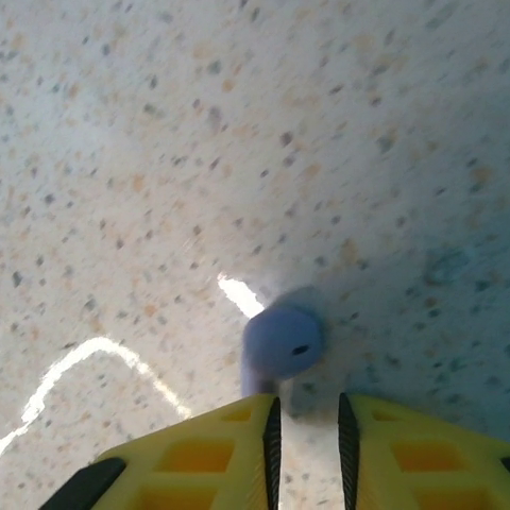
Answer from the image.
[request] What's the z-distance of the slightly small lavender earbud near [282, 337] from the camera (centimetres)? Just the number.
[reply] 8.6
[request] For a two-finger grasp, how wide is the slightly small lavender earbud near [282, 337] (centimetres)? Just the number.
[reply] 1.7
